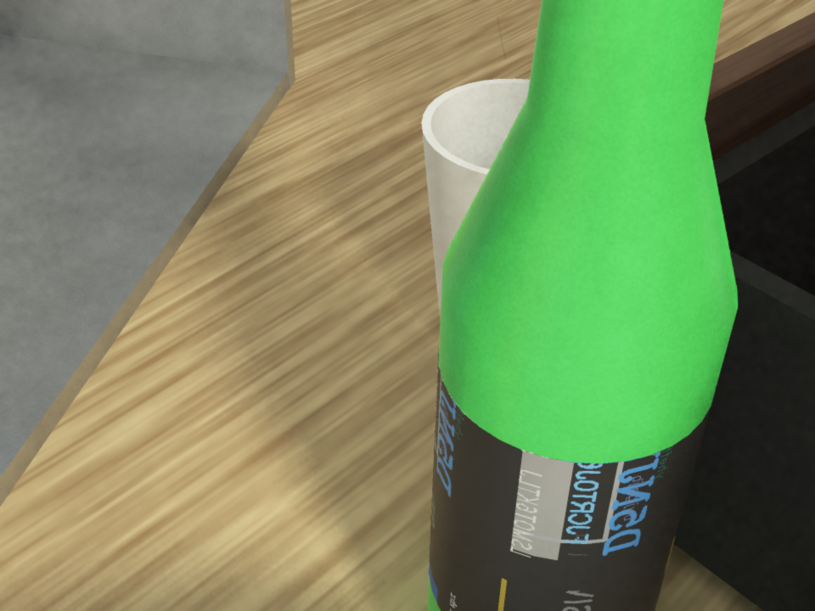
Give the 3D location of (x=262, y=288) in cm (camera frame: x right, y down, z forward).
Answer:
(-5.9, -0.7, 43.6)

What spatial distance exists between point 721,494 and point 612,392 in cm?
12.0

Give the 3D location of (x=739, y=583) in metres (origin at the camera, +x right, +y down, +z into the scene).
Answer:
(0.096, 0.081, 0.313)

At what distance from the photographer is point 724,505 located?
30.3cm

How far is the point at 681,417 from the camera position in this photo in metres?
0.21

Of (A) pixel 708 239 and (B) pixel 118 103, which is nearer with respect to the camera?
(A) pixel 708 239

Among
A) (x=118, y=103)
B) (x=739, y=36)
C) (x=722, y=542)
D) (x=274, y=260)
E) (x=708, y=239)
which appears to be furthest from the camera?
(x=739, y=36)

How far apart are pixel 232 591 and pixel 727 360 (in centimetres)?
16.0

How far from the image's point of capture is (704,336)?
0.661 feet

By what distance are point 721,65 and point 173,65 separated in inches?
13.40

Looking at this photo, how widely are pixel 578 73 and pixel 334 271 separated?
27.5 cm

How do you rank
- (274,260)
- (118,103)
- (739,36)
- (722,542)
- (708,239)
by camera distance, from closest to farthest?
(708,239) → (722,542) → (274,260) → (118,103) → (739,36)

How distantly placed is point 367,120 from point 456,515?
0.33 m

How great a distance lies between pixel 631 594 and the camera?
9.72 inches

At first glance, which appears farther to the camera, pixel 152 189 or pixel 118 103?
pixel 118 103

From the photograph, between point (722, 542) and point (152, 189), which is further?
point (152, 189)

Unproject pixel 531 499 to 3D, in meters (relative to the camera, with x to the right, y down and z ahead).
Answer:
(0.026, 0.040, 0.222)

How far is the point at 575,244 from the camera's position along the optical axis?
19.0 cm

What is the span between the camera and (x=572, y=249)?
19.0cm

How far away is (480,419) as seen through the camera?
218mm

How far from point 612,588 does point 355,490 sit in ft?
0.43

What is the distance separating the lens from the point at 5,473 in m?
0.35

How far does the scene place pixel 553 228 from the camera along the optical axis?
0.19 metres
